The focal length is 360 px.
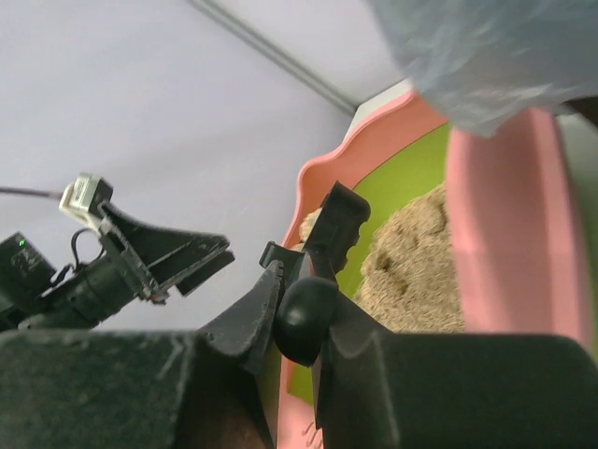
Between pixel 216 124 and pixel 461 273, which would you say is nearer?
pixel 461 273

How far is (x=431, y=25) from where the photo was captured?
0.111 meters

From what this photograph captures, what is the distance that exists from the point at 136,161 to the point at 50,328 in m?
0.463

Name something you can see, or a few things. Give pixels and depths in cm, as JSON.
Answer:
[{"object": "bag", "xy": [486, 56], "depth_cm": 10.0}]

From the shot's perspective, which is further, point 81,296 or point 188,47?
point 188,47

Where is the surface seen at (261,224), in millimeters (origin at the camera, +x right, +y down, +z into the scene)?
(-90, -7, 837)

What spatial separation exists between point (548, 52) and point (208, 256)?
31.4 centimetres

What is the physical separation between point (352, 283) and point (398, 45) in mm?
354

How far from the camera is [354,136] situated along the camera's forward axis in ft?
1.237

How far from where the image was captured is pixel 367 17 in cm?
63.5

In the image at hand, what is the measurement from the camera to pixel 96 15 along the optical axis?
2.301 ft

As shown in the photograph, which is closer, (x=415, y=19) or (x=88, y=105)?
(x=415, y=19)

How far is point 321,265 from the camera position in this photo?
14.1 centimetres

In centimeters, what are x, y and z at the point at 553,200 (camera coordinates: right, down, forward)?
(15.2, -1.6, 21.6)

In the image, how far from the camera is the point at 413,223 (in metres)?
0.399

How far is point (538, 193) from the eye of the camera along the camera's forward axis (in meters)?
0.224

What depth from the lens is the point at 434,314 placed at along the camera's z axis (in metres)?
0.323

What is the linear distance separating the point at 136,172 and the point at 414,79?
709mm
